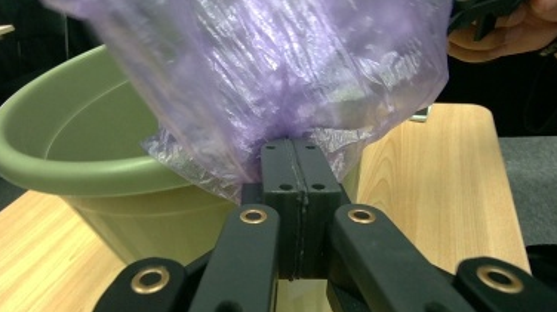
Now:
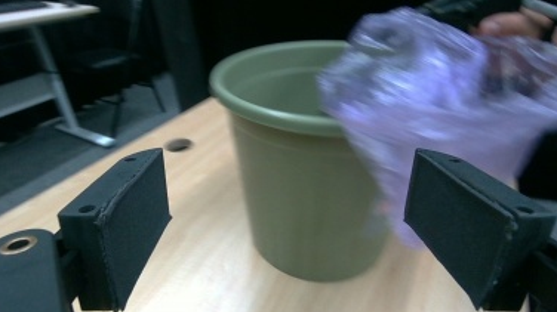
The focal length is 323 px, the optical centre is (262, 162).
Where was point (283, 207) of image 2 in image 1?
hidden
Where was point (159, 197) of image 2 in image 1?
on the gripper
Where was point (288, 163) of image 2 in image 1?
[123, 229]
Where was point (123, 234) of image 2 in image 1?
on the gripper
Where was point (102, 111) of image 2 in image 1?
hidden
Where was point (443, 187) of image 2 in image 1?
on the gripper
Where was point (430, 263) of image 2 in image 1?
hidden
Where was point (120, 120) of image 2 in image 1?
hidden
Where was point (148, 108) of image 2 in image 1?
hidden
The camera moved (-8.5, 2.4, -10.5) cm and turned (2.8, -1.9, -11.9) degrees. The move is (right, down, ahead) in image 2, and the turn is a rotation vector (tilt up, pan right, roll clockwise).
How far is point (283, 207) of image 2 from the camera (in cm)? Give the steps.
Same point in image 1: hidden, so can't triangulate
Estimated depth: about 28.7 cm
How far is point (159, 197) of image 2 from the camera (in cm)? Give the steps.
Same point in image 1: it moves with the camera, so can't triangulate
Estimated depth: about 9.6 cm
